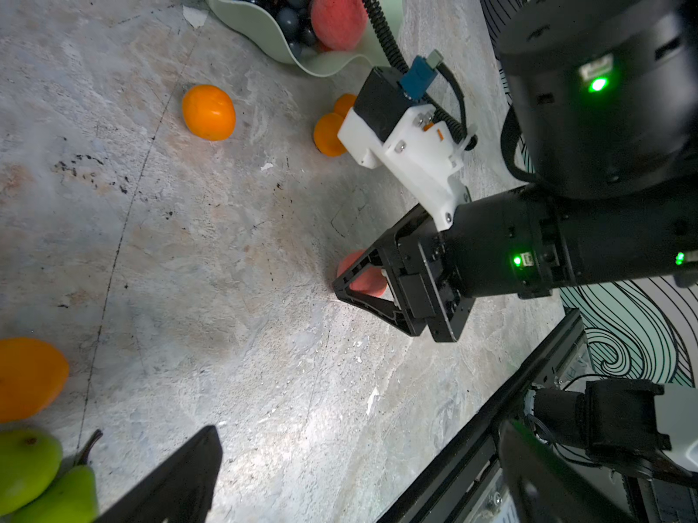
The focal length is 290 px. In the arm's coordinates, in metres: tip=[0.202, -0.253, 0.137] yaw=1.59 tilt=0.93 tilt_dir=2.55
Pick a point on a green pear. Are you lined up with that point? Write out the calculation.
Green pear: at (15, 467)
Where the gripper would land if it went straight down: (239, 394)
Gap right in the picture ≈ -0.091 m
Gap up in the picture ≈ -0.015 m
Picture right, in the arm's axes = (cos(yaw), sin(yaw)) = (cos(1.59), sin(1.59)) = (-0.019, 1.000)
Picture up, in the arm's axes = (-sin(yaw), cos(yaw)) = (-1.000, -0.019)
Move = gap right × picture right + gap up × picture up = -0.091 × (-0.019, 1.000) + (-0.015) × (-1.000, -0.019) = (0.017, -0.091) m
Target = tip + move = (0.202, -0.253) + (0.017, -0.091) = (0.219, -0.344) m
Length of the move = √(0.017² + (-0.091)²) = 0.093 m
Lined up (within 0.02 m)? 0.093 ≥ 0.02, so no
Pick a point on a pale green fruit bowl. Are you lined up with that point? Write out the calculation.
Pale green fruit bowl: at (244, 17)
Where the gripper would land if it went straight down: (239, 394)
Gap right in the picture ≈ -0.032 m
Gap up in the picture ≈ 0.225 m
Picture right, in the arm's axes = (cos(yaw), sin(yaw)) = (cos(1.59), sin(1.59)) = (-0.019, 1.000)
Picture up, in the arm's axes = (-sin(yaw), cos(yaw)) = (-1.000, -0.019)
Move = gap right × picture right + gap up × picture up = -0.032 × (-0.019, 1.000) + 0.225 × (-1.000, -0.019) = (-0.224, -0.036) m
Target = tip + move = (0.202, -0.253) + (-0.224, -0.036) = (-0.022, -0.289) m
Length of the move = √((-0.224)² + (-0.036)²) = 0.227 m
Lined up (within 0.02 m)? 0.227 ≥ 0.02, so no
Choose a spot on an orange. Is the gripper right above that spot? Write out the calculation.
Orange: at (207, 104)
Where the gripper would land if it went straight down: (239, 394)
Gap right in the picture ≈ -0.045 m
Gap up in the picture ≈ 0.167 m
Picture right, in the arm's axes = (cos(yaw), sin(yaw)) = (cos(1.59), sin(1.59)) = (-0.019, 1.000)
Picture up, in the arm's axes = (-sin(yaw), cos(yaw)) = (-1.000, -0.019)
Move = gap right × picture right + gap up × picture up = -0.045 × (-0.019, 1.000) + 0.167 × (-1.000, -0.019) = (-0.166, -0.048) m
Target = tip + move = (0.202, -0.253) + (-0.166, -0.048) = (0.036, -0.301) m
Length of the move = √((-0.166)² + (-0.048)²) = 0.173 m
Lined up (within 0.02 m)? 0.173 ≥ 0.02, so no
